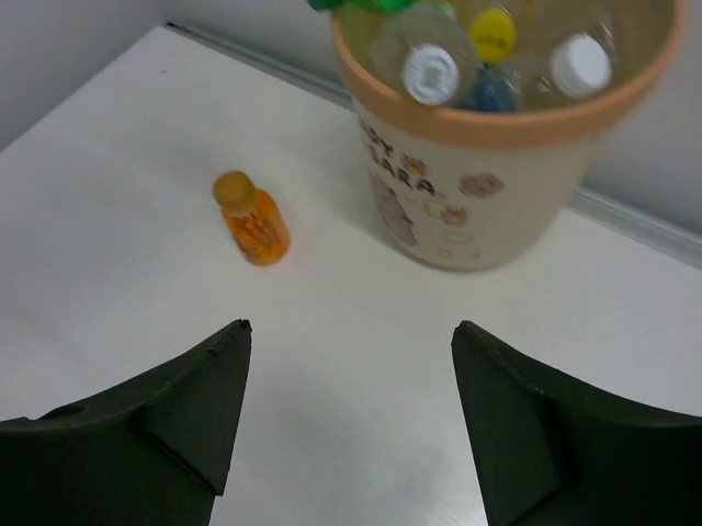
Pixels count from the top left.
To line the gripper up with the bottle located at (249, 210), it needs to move 10.5 cm left.
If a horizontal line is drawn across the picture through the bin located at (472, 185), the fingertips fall below it.
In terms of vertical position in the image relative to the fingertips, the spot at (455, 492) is further down.
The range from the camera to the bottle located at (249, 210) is 43.6 cm.
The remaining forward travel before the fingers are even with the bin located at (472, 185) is 18.1 cm.
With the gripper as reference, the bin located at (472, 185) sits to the right.
